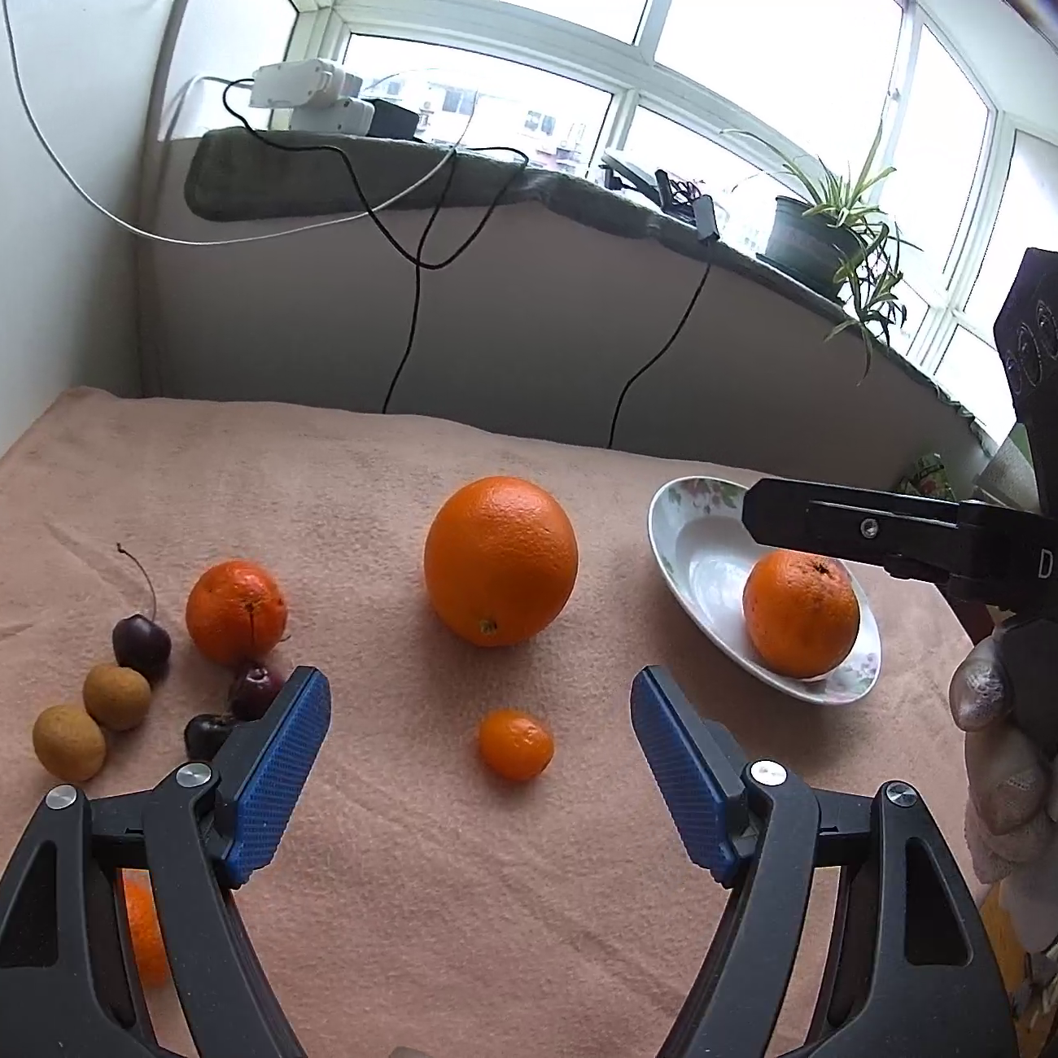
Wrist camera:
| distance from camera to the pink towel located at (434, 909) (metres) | 0.13 |
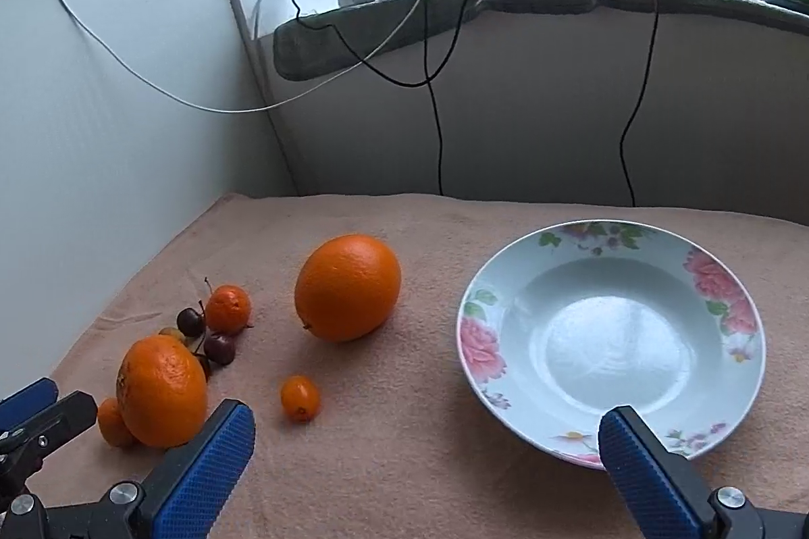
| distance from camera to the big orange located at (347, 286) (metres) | 0.24 |
